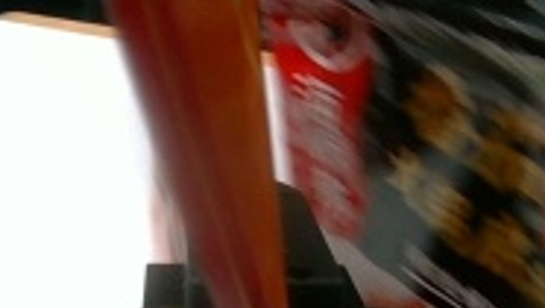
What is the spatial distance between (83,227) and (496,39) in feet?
1.02

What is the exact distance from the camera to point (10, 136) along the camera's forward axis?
1.653 ft

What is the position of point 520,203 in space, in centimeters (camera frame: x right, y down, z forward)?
(5.9, 1.3, 16.6)

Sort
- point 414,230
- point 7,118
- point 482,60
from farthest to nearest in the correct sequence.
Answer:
1. point 7,118
2. point 414,230
3. point 482,60

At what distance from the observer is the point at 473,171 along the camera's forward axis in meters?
0.17

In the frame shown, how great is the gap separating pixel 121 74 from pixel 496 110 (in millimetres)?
438

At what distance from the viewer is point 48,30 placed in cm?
66.0

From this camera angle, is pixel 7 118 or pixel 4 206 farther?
pixel 7 118

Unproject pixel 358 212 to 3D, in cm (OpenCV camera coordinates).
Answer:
(2.8, 2.0, 22.2)

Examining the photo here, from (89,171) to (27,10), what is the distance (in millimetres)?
1326

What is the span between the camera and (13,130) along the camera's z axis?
0.51 metres

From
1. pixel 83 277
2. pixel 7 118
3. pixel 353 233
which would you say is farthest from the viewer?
pixel 7 118

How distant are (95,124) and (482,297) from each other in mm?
377

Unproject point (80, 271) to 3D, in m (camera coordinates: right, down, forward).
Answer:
(-0.116, 0.070, 0.368)

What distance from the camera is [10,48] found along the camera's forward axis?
2.100 feet

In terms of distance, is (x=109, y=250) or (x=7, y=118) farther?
(x=7, y=118)

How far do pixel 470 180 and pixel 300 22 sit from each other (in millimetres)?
74

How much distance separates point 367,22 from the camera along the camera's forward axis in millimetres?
185

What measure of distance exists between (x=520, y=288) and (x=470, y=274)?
0.051 feet

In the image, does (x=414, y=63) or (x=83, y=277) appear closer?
(x=414, y=63)

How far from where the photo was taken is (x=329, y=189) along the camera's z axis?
0.23m

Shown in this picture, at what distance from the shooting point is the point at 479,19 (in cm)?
15.3

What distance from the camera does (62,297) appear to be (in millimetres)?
352
